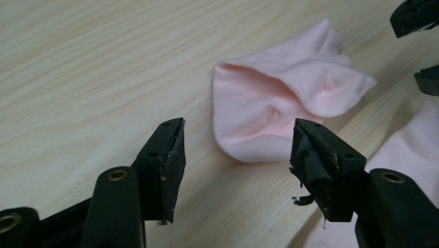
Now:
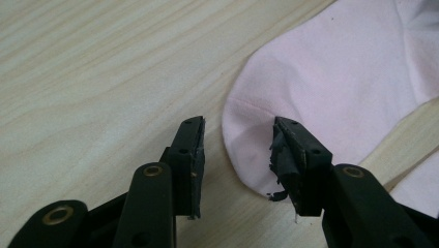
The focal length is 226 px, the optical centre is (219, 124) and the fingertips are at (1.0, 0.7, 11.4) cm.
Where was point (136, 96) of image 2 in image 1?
[127, 119]
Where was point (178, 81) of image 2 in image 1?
[163, 108]
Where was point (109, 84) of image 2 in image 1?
[106, 108]
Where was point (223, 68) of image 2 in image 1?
[200, 99]
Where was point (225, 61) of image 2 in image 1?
[202, 93]
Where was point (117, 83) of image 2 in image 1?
[113, 107]
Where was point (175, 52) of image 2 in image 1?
[162, 85]
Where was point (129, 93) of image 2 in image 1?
[122, 116]
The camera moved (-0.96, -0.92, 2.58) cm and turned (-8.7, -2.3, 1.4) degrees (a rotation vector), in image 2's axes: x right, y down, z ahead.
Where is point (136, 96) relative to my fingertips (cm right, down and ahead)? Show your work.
Same point in image 1: (127, 119)
Lens distortion: small
Corrected for the turn = (127, 119) rotated by (8.7, 2.3, -1.4) degrees = (136, 87)
Parallax in y = 87 − 96 = -9 px, too small to triangulate
Depth by eye ≈ 12.0 cm
Right of the camera = (x − centre x) × depth / focal length = (136 − 219) × 12.0 / 226 = -4.4 cm
Down from the camera = (y − centre y) × depth / focal length = (96 − 124) × 12.0 / 226 = -1.5 cm
Offset = (right, down, depth) − fingertips = (-4.4, -1.5, 12.0) − (1.0, 0.7, 11.4) = (-5.4, -2.2, 0.6) cm
Would the fingertips close on that exact spot? no
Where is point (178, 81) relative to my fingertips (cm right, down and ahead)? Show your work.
Same point in image 1: (163, 108)
Lens distortion: small
Corrected for the turn = (163, 108) rotated by (8.7, 2.3, -1.4) degrees = (171, 74)
Parallax in x = 171 − 178 = -7 px, too small to triangulate
Depth by eye ≈ 12.4 cm
Right of the camera = (x − centre x) × depth / focal length = (178 − 219) × 12.4 / 226 = -2.2 cm
Down from the camera = (y − centre y) × depth / focal length = (81 − 124) × 12.4 / 226 = -2.4 cm
Offset = (right, down, depth) − fingertips = (-2.2, -2.4, 12.4) − (1.0, 0.7, 11.4) = (-3.2, -3.1, 1.0) cm
Would the fingertips close on that exact spot? no
